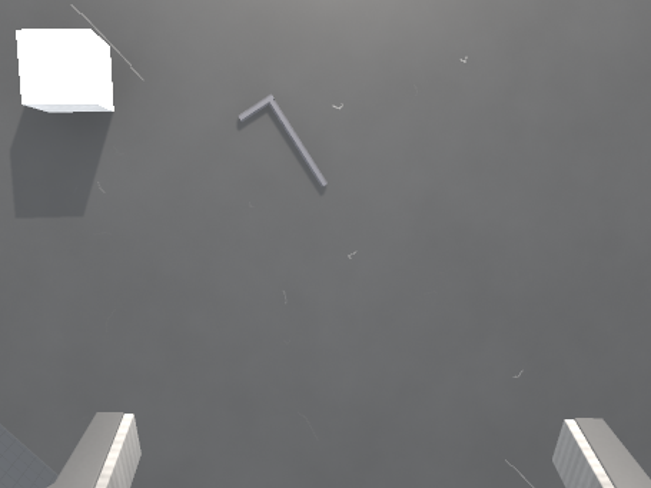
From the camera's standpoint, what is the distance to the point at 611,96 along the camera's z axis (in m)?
0.31

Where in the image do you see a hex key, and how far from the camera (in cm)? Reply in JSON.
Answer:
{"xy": [289, 132], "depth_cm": 28.4}

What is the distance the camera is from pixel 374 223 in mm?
300

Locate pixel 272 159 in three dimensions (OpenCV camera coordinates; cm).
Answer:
(-2.9, -4.6, 28.8)

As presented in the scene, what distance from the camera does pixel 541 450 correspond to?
1.093ft

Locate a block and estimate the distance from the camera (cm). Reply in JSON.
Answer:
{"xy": [65, 70], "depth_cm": 23.7}

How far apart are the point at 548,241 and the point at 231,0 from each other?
220 millimetres

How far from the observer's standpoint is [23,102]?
0.24 meters

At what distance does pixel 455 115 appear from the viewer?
0.979ft

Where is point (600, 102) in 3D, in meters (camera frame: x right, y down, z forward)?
(0.152, -0.079, 0.309)

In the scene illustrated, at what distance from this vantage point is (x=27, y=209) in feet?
0.90

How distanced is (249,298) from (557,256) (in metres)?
0.18

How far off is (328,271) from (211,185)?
3.15 inches

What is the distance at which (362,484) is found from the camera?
320 millimetres

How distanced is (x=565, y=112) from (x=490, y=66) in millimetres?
51

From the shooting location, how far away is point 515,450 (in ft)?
1.08
